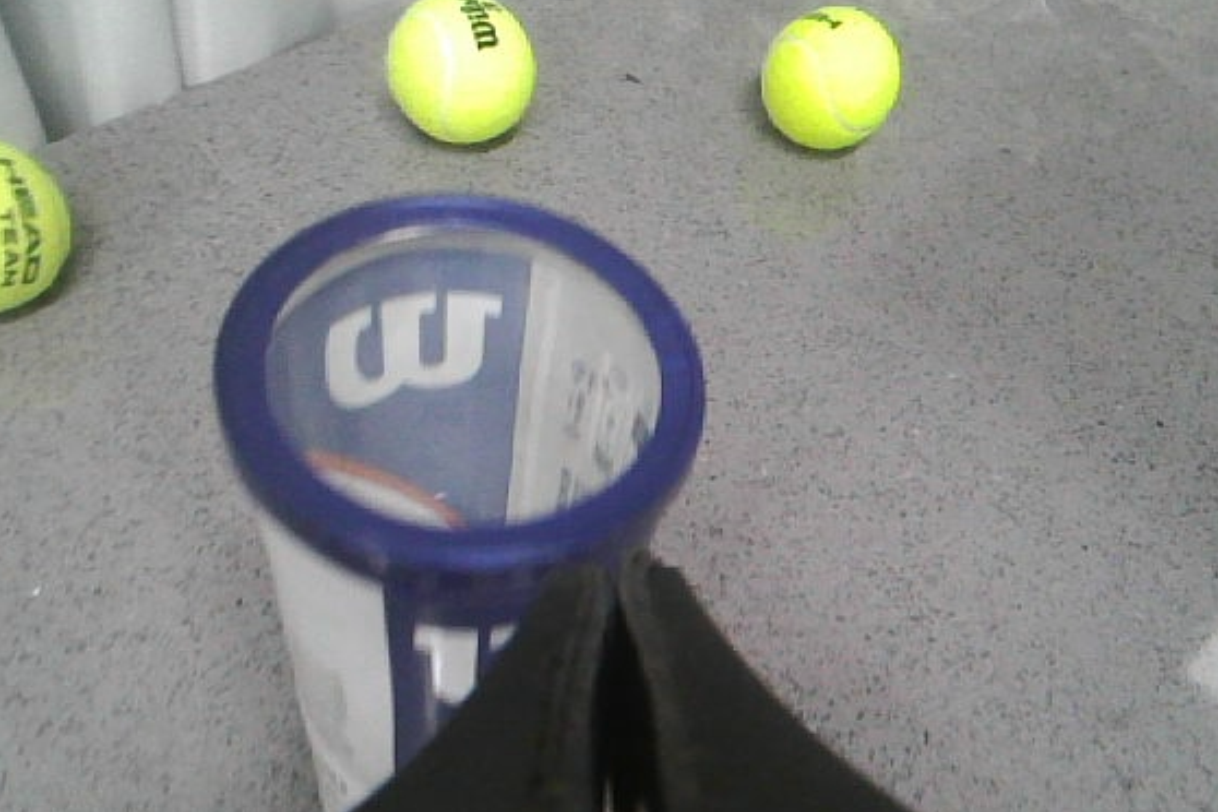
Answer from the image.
For the ball at column 830, row 81, the width is 6.5 cm.
The camera sees the ball at column 830, row 81 at a depth of 50.1 cm.
